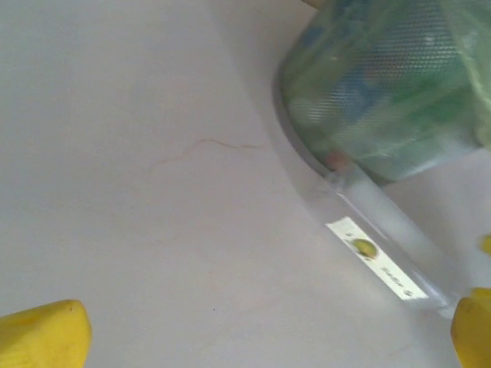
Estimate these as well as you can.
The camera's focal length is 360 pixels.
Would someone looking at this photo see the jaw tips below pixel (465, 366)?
No.
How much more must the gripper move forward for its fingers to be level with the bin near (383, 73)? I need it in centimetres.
24.6 centimetres in the pointing direction.
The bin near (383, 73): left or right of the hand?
Easy: right.
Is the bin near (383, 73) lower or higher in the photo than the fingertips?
The bin near (383, 73) is higher in the photo.
